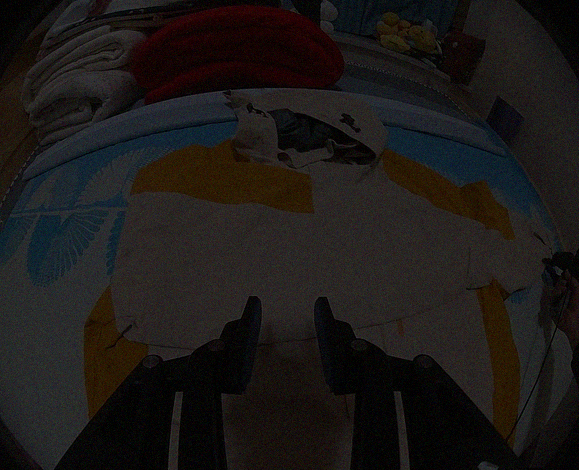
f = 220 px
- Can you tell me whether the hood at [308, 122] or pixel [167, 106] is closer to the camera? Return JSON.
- {"value": "hood at [308, 122]"}
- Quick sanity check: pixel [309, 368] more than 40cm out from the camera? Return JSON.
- {"value": false}
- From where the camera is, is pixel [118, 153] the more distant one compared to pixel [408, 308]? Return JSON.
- {"value": true}
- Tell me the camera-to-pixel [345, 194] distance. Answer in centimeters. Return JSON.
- {"value_cm": 29.4}
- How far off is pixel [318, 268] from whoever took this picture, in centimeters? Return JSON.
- {"value_cm": 23.7}
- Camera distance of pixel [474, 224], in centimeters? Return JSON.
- {"value_cm": 29.2}
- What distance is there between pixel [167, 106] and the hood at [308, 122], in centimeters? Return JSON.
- {"value_cm": 35.2}
